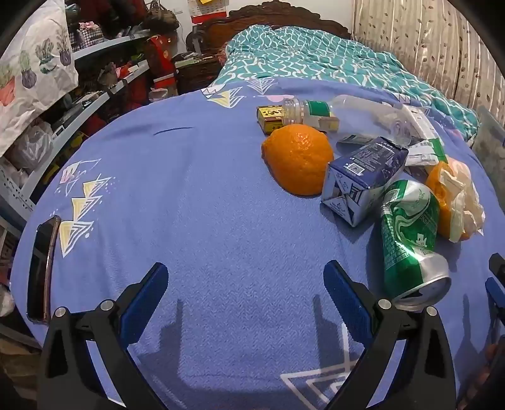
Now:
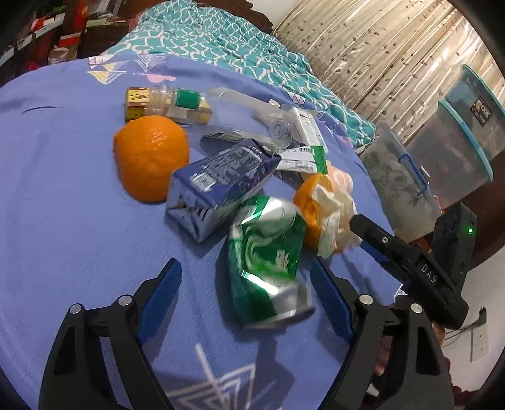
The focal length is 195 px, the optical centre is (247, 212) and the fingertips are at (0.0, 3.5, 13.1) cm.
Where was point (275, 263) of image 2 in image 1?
[417, 243]
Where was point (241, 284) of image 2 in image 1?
[394, 253]
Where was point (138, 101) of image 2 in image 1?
[272, 116]
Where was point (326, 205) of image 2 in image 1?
[451, 187]
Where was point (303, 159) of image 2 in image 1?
[425, 152]
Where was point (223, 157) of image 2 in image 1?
[364, 151]
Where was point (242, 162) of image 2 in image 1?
[380, 154]
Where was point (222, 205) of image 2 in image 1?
[373, 188]
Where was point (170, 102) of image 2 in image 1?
[304, 112]
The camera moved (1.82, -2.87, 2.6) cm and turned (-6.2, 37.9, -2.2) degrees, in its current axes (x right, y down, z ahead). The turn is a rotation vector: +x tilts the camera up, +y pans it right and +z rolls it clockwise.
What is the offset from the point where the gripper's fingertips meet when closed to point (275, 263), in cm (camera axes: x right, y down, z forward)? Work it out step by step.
Match in image 1: (417, 243)
Lens distortion: too large to triangulate
Estimated depth ≈ 14.9 cm
Right of the camera ≈ 2.2 cm
Down from the camera ≈ 4.1 cm
From the fingertips = (right, down, depth) - fingertips = (2.2, 4.1, 14.9) - (0.0, 3.5, 13.1) = (2.2, 0.6, 1.8) cm
Is that point where the fingertips would close? no
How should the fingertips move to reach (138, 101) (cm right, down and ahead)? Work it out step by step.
Match in image 1: (272, 116)
Lens distortion: too large to triangulate
Estimated depth ≈ 18.5 cm
Right of the camera ≈ -13.7 cm
Down from the camera ≈ -13.8 cm
From the fingertips = (right, down, depth) - fingertips = (-13.7, -13.8, 18.5) - (0.0, 3.5, 13.1) = (-13.7, -17.3, 5.4) cm
Is that point where the fingertips would close? no
